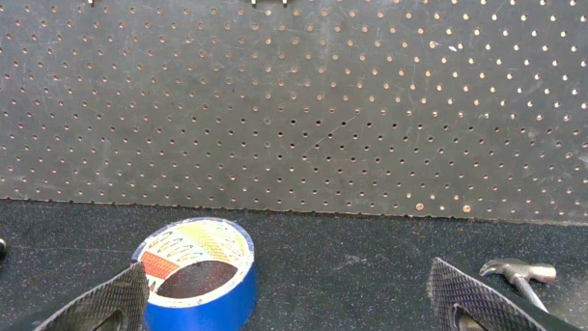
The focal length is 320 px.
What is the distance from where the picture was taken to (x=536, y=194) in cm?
34.4

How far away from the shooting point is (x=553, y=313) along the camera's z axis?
10.11 inches

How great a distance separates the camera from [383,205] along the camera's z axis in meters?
0.354

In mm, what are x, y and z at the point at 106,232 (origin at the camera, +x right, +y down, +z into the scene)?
(-197, 70, 326)

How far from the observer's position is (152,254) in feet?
0.803

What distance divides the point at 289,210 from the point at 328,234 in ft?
0.183

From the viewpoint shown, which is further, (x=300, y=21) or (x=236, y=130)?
(x=236, y=130)

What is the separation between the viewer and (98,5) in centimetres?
29.5

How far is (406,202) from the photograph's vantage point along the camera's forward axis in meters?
0.352

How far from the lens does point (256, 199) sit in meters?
0.357

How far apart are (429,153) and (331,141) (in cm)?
10.3

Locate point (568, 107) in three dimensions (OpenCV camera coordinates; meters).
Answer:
(0.268, -0.057, 0.313)

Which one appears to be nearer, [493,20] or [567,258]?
[493,20]

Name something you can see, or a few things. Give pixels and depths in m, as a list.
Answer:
- tape [198, 274]: 0.282 m

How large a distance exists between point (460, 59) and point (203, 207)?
0.308m

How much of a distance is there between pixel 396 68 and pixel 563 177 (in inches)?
8.52

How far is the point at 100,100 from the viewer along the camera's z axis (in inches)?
12.85

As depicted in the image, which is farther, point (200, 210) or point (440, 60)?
point (200, 210)
